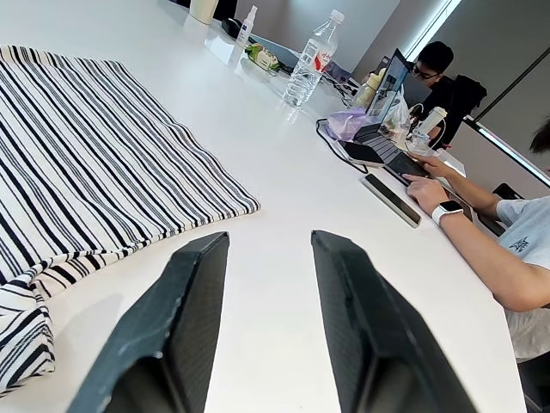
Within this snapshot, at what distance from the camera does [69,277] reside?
173 millimetres

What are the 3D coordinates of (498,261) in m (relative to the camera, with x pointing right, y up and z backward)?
(0.436, -0.077, -0.507)

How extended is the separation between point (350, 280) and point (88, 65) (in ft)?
1.466

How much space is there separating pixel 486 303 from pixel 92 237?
22.89 inches

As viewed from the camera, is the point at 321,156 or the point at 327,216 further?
the point at 321,156

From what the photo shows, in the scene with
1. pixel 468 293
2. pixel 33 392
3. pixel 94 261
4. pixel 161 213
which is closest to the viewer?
pixel 33 392

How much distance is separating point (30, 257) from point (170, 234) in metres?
0.094

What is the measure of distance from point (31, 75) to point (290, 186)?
332mm

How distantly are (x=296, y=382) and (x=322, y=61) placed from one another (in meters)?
0.676

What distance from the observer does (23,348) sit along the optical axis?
0.128 meters

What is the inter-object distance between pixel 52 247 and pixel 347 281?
0.675 ft

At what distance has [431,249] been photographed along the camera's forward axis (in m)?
0.490

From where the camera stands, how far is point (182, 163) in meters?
0.310

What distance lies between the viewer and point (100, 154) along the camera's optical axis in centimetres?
25.9

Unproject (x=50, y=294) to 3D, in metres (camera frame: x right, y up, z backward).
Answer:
(-0.139, -0.045, -0.162)

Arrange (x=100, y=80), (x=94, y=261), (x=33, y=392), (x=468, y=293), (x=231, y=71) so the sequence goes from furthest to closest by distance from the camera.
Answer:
(x=231, y=71) → (x=468, y=293) → (x=100, y=80) → (x=94, y=261) → (x=33, y=392)

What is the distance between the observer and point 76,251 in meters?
0.186

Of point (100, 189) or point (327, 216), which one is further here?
point (327, 216)

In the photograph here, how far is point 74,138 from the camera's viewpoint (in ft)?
0.837

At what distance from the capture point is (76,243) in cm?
18.9

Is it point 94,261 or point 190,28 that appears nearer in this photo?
point 94,261

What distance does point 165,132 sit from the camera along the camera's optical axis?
0.335m

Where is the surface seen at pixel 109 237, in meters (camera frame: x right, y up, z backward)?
(-0.128, -0.013, -0.204)
